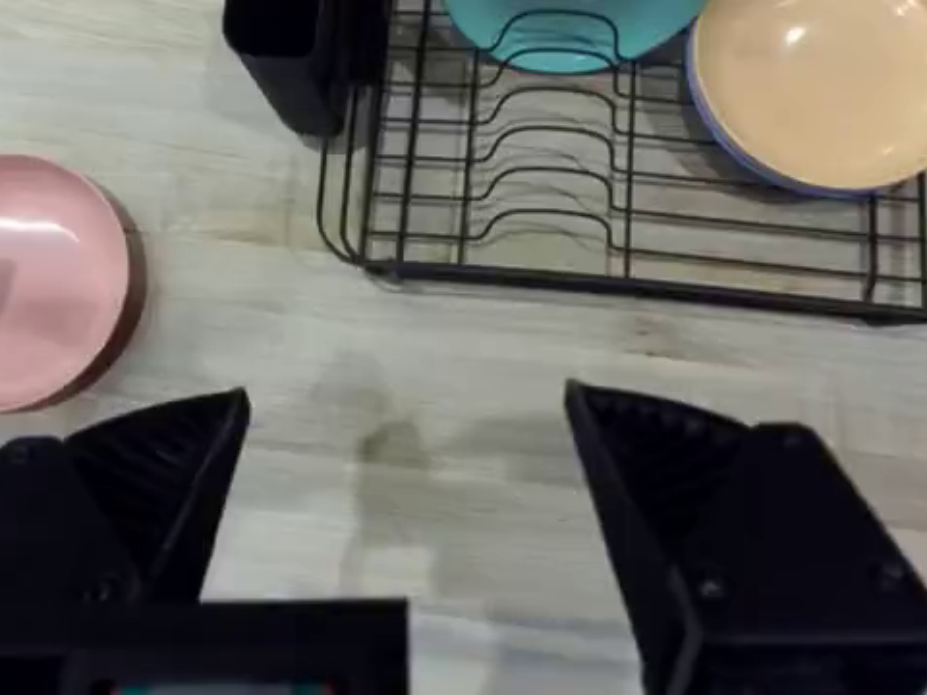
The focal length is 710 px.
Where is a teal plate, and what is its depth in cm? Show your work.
Position in the image: (561, 29)
Endpoints: (464, 36), (674, 36)
Size in the image = 674 − 464 = 210 px
Physical size ≈ 13.8 cm
Distance from the camera = focal length × physical size / size in the image = 710 × 13.8 / 210 = 46.7 cm
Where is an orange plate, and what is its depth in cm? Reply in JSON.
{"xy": [837, 85], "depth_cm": 46.5}
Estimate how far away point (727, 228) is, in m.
0.482
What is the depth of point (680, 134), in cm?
49.5
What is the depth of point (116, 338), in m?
0.468
